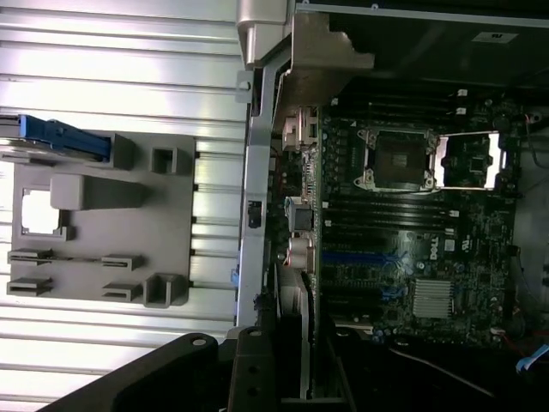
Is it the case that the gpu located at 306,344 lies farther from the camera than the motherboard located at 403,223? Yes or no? no
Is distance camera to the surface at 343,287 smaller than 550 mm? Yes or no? yes
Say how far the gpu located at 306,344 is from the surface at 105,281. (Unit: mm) 364
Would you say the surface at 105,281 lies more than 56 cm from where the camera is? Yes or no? no
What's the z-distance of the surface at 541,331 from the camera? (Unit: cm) 39.9
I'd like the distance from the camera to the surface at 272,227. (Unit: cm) 39.6
